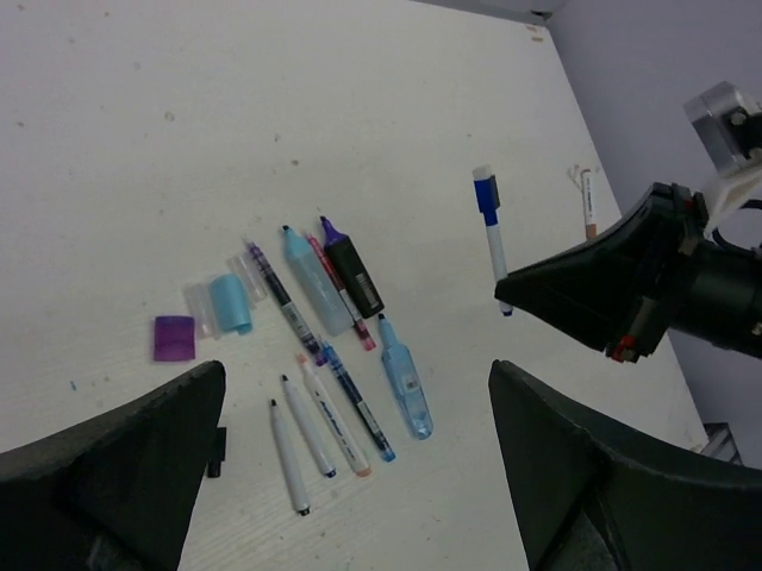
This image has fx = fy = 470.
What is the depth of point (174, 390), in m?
0.11
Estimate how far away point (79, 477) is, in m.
0.07
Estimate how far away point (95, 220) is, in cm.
31.9
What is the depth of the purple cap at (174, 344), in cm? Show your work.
True size ≈ 3.1 cm
Opposite edges: (174, 315), (174, 361)
Apparent size = 361 − 315 = 46 px
Depth = focal length × true size / apparent size = 470 × 3.1 / 46 = 31.7 cm
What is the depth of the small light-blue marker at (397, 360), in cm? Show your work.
True size ≈ 11.6 cm
Opposite edges: (381, 314), (424, 437)
Apparent size = √((424 − 381)² + (437 − 314)²) = 130 px
Depth = focal length × true size / apparent size = 470 × 11.6 / 130 = 41.9 cm
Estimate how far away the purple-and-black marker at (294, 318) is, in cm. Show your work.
True size ≈ 11.6 cm
Opposite edges: (247, 241), (322, 364)
Apparent size = √((322 − 247)² + (364 − 241)²) = 144 px
Depth = focal length × true size / apparent size = 470 × 11.6 / 144 = 37.9 cm
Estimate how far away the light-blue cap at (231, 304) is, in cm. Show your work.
True size ≈ 2.5 cm
Opposite edges: (214, 309), (247, 301)
Apparent size = √((247 − 214)² + (309 − 301)²) = 34 px
Depth = focal length × true size / apparent size = 470 × 2.5 / 34 = 34.6 cm
